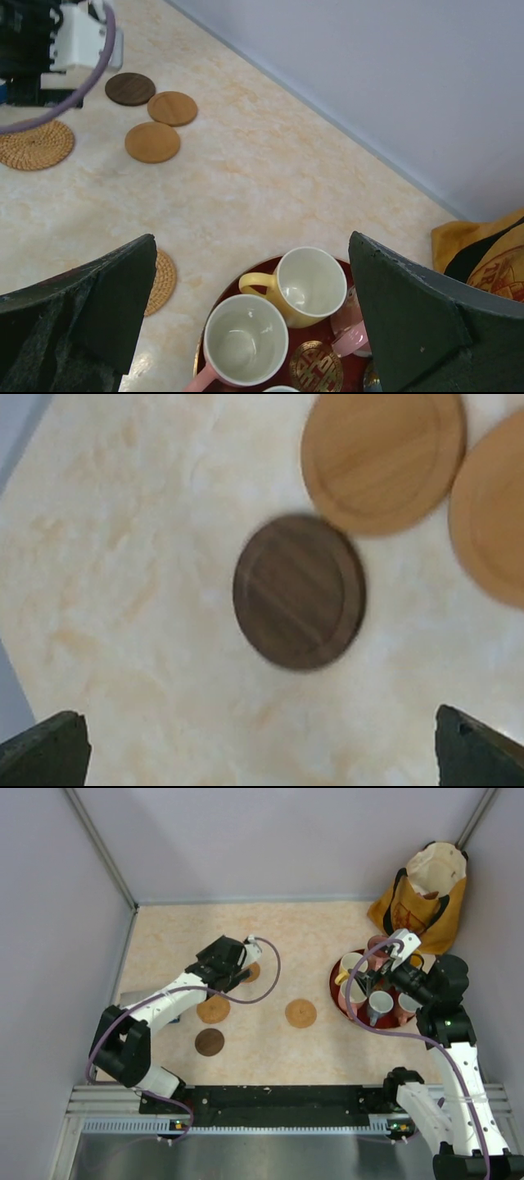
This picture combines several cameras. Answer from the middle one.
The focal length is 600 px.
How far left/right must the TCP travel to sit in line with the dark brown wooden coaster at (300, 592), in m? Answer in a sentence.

The left/right gap between the gripper fingers and the dark brown wooden coaster at (300, 592) measures 0.024 m right.

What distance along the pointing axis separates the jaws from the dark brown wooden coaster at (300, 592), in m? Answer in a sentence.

The gripper's remaining advance to be level with the dark brown wooden coaster at (300, 592) is 0.160 m.

